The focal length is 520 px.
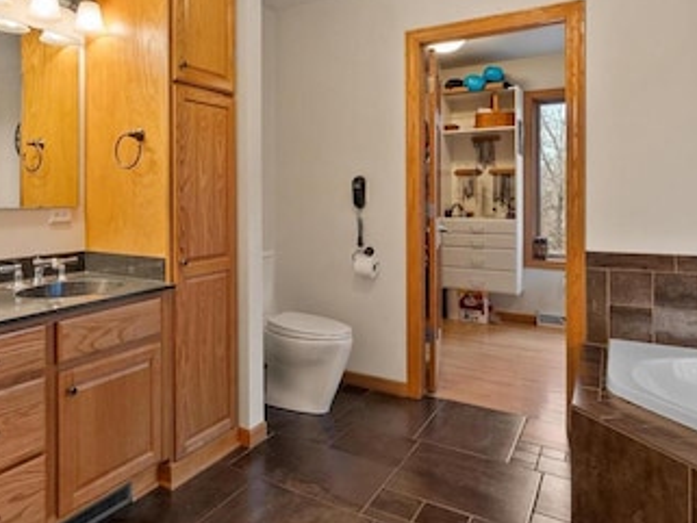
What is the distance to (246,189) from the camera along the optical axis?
8.14 ft

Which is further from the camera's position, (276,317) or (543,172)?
(543,172)

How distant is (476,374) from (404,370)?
754mm

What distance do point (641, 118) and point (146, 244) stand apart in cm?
244

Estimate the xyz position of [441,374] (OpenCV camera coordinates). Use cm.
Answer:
(57, 75, 397)

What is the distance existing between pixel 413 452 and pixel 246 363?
35.3 inches

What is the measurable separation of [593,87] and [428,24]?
94 centimetres

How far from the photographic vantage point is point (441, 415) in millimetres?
3227

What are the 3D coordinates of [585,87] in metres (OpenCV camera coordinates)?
(1.14, -0.90, 2.93)

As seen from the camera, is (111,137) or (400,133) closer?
(111,137)

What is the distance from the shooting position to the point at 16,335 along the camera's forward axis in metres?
1.47

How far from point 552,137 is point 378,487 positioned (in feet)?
13.4

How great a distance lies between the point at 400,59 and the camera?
3261 mm

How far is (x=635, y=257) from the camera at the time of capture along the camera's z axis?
293cm

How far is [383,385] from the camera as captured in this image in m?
3.51

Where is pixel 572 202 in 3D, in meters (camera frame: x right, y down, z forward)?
(1.08, -0.33, 3.02)

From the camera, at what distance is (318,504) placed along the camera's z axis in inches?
87.5

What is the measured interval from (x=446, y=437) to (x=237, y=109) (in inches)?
77.0

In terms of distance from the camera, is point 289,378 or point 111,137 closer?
point 111,137

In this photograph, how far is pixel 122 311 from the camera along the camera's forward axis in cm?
188

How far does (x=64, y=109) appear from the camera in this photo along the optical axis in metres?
2.10

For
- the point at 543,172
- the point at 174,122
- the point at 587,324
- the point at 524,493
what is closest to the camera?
the point at 174,122

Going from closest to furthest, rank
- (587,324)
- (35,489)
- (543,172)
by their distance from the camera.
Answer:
(35,489)
(587,324)
(543,172)
